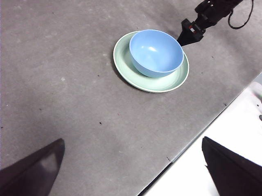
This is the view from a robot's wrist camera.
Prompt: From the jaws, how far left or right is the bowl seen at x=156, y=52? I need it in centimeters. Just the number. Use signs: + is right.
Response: +6.1

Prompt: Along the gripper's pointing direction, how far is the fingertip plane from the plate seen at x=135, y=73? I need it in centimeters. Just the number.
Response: 35.4

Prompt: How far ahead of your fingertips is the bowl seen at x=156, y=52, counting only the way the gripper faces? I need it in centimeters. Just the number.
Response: 42.0

